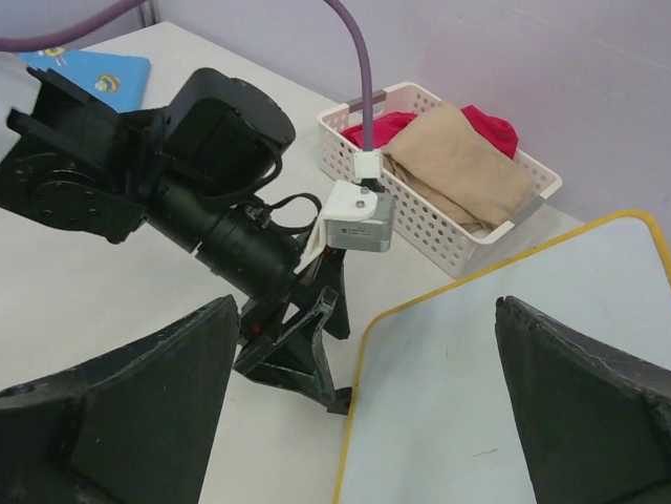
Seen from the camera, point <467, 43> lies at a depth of 635 mm.
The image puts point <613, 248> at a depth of 299 mm.
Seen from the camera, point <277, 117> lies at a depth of 296 mm.
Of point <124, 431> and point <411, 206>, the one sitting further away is point <411, 206>.
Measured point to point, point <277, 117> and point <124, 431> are 242 mm apart.
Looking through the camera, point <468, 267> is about 553 mm away.
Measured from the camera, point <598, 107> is 586 mm away.
